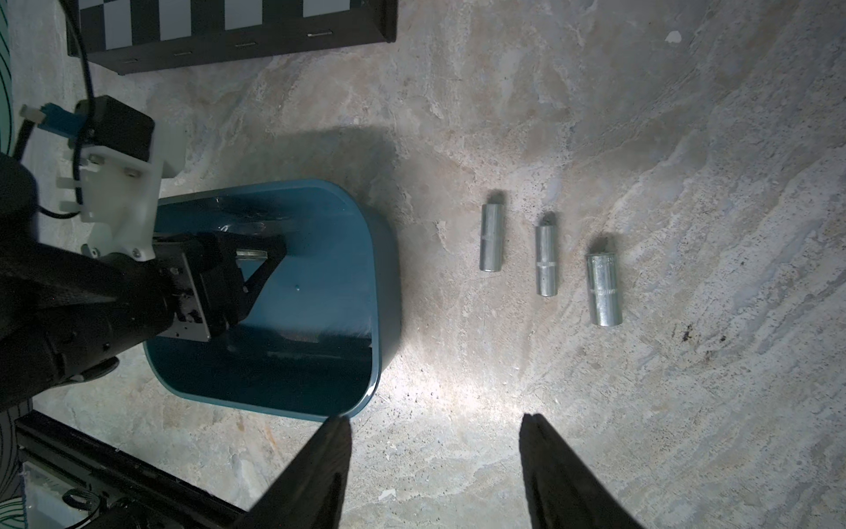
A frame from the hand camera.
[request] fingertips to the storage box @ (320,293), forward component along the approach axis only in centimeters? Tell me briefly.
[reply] About 17.5 cm.
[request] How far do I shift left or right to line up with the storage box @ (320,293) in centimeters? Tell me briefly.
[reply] Estimate: 10.4 cm left.
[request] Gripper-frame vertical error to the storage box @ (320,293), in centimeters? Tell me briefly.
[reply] It's 6.3 cm down in the gripper's frame.
